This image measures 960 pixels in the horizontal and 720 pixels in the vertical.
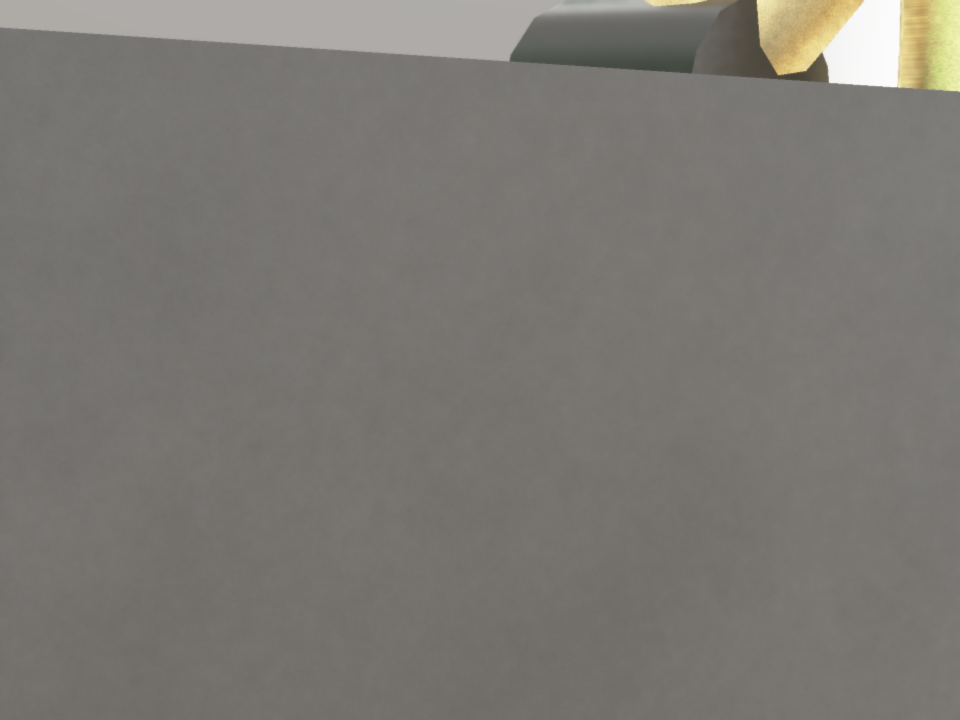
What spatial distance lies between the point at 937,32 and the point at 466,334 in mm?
468

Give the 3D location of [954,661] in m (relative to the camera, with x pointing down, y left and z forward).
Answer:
(0.087, -0.136, 0.562)

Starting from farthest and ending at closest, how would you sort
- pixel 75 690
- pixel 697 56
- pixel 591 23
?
pixel 591 23, pixel 697 56, pixel 75 690

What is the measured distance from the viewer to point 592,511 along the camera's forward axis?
1.620 feet

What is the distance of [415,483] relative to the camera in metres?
0.468

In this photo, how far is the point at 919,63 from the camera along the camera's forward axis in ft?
2.875

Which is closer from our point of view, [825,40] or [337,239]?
[337,239]

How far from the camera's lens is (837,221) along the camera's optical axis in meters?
0.523

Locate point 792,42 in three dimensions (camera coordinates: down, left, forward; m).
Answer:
(-0.142, -0.140, 0.876)

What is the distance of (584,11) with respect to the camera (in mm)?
915

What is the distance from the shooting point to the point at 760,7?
86.7 cm

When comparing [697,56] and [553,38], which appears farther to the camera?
[553,38]

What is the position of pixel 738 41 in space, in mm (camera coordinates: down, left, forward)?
(-140, -114, 860)

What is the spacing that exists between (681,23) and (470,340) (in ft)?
1.392

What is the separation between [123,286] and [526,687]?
14.7 centimetres

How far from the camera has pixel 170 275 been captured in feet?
1.415

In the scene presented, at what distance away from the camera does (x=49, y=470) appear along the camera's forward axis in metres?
0.422

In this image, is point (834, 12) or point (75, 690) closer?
point (75, 690)

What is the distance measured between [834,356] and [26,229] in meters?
0.225

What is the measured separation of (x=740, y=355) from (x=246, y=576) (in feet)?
0.481

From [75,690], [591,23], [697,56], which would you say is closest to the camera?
[75,690]

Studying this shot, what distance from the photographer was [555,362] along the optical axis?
0.484 m

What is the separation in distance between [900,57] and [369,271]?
508 mm
